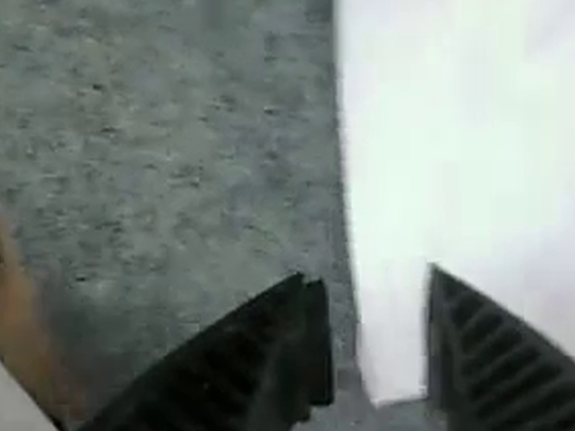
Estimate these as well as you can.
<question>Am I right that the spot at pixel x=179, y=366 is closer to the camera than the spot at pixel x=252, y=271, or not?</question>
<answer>Yes.</answer>
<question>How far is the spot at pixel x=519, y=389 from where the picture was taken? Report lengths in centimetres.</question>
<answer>Approximately 10.5 centimeters.</answer>
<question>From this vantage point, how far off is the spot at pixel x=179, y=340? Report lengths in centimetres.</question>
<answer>Approximately 19.5 centimeters.</answer>
